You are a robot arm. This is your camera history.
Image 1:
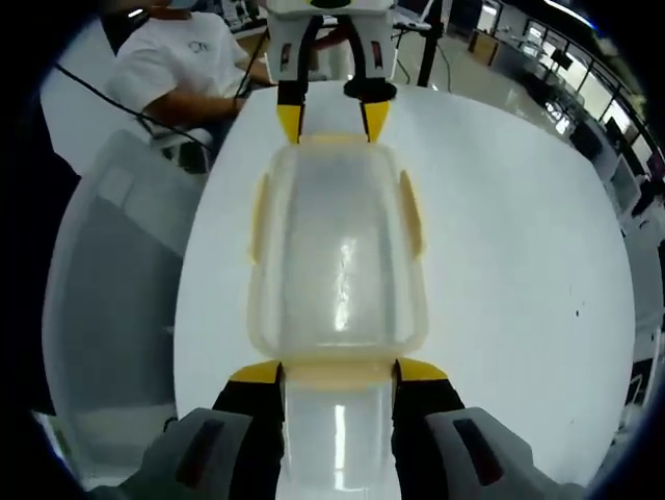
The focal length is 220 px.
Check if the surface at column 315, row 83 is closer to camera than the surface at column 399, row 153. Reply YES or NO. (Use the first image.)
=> NO.
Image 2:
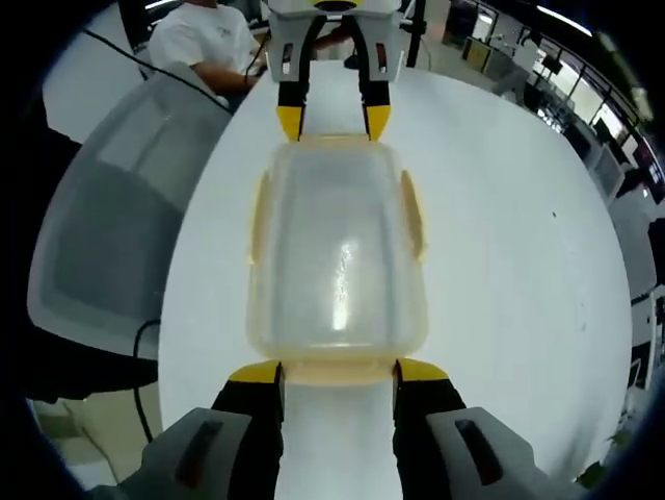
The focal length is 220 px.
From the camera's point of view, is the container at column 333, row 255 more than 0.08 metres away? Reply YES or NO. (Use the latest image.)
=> YES.
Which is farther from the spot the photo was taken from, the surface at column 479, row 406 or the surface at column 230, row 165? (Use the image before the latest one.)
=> The surface at column 230, row 165.
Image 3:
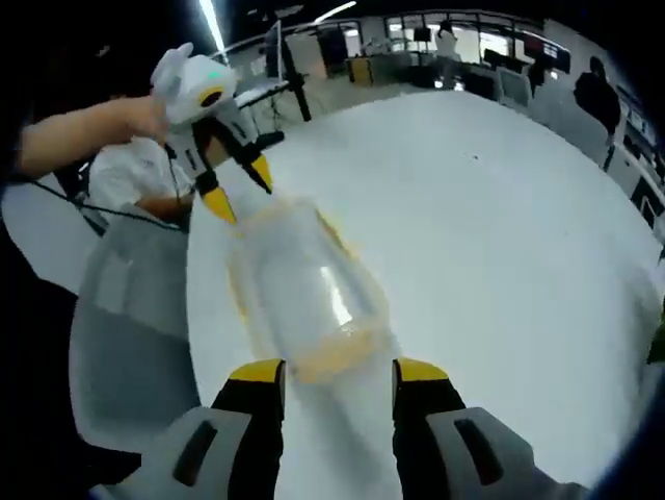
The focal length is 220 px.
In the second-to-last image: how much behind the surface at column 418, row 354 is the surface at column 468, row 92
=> 0.219 metres.
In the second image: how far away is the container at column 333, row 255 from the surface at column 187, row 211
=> 0.208 metres.
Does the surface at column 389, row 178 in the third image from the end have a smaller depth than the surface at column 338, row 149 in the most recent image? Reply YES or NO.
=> YES.
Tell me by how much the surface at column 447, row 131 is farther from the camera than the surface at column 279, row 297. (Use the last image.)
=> 0.175 metres.
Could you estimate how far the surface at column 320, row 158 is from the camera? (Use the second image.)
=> 0.212 metres.
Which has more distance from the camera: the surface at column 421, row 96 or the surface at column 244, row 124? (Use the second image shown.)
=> The surface at column 421, row 96.
